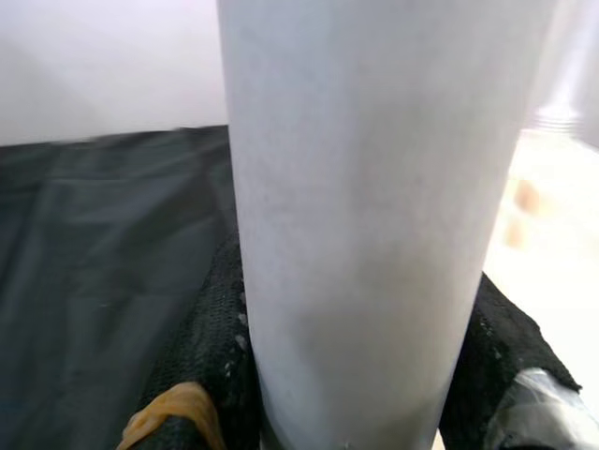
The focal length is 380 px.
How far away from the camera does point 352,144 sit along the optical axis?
0.05 metres

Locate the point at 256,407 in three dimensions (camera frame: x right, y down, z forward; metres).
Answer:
(-0.007, 0.031, 0.063)

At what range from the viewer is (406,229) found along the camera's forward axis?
0.177 ft

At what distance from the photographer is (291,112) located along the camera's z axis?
4.9 cm

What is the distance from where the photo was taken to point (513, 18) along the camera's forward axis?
0.04 meters

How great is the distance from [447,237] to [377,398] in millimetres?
26

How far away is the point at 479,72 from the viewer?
0.150 ft

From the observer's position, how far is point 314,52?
4.4 cm

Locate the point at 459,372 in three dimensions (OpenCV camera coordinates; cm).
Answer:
(2.7, 2.5, 6.3)

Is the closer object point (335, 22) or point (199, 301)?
point (335, 22)

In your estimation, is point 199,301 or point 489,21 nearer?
point 489,21

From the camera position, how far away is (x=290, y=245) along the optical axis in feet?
0.18

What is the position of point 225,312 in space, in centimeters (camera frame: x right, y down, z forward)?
(-1.2, 1.5, 6.1)

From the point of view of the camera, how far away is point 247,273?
56 millimetres

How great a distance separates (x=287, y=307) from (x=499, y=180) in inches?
1.44

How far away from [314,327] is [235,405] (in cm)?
1.7

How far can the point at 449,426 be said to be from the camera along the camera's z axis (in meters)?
0.07

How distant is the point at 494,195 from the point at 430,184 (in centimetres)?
1.3
